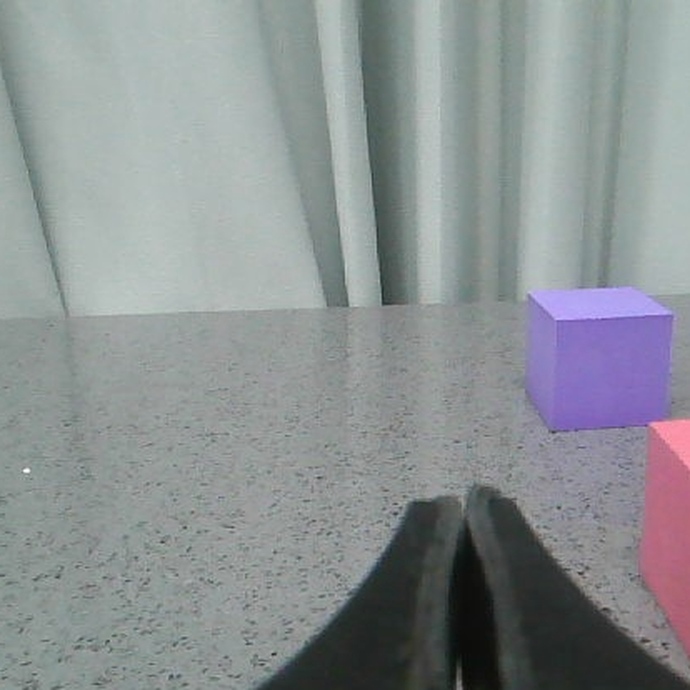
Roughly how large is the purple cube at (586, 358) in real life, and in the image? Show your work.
True size ≈ 7.7 cm
Edge pixels: (527, 358), (669, 358)
Apparent size = 669 − 527 = 142 px
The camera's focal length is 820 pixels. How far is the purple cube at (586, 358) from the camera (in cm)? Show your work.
Distance = focal length × true size / apparent size = 820 × 7.7 / 142 = 44.5 cm
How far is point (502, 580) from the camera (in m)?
0.092
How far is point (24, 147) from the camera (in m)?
0.597
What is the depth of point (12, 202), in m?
0.598
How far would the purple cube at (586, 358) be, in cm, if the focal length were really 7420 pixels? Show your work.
Distance = focal length × true size / apparent size = 7420 × 7.7 / 142 = 402.4 cm
